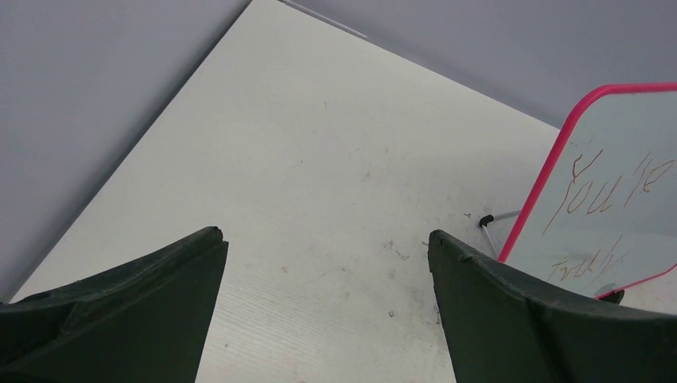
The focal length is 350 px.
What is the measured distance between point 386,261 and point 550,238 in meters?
0.185

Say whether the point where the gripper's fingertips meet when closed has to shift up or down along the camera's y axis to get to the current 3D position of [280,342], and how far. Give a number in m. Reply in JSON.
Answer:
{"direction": "down", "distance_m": 0.138}

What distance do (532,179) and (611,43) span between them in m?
0.238

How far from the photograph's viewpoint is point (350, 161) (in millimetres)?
495

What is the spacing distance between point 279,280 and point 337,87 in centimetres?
32.5

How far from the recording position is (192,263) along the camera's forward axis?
11.4 cm

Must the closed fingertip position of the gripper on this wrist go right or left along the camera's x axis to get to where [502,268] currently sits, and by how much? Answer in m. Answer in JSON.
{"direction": "right", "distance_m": 0.053}

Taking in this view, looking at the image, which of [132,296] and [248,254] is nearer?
[132,296]

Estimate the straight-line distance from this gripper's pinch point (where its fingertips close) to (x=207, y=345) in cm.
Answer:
26.5

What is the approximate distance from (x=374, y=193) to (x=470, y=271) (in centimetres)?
38.1

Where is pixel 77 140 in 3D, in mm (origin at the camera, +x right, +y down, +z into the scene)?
(-266, -57, 350)

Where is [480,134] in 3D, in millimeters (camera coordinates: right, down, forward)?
(249, -106, 597)

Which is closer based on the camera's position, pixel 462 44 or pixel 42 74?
pixel 42 74

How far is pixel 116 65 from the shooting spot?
361mm

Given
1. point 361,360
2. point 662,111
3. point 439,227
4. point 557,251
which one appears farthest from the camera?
point 439,227

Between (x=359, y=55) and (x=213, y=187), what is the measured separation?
358 mm

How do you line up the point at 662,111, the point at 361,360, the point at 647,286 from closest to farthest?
the point at 662,111 < the point at 361,360 < the point at 647,286

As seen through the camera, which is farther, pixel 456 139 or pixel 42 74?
pixel 456 139

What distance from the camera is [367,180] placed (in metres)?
0.488

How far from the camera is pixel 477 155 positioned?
57.0 centimetres

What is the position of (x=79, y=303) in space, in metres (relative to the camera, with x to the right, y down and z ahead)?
(-0.051, 0.021, 0.067)

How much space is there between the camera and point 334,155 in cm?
49.3

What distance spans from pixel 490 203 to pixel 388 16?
1.211 feet

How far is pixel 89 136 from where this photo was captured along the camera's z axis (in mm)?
364

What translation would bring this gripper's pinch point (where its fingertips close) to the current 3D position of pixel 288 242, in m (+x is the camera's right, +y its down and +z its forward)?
(-0.052, 0.039, 0.266)

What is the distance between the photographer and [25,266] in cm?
34.3

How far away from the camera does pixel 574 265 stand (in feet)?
1.232
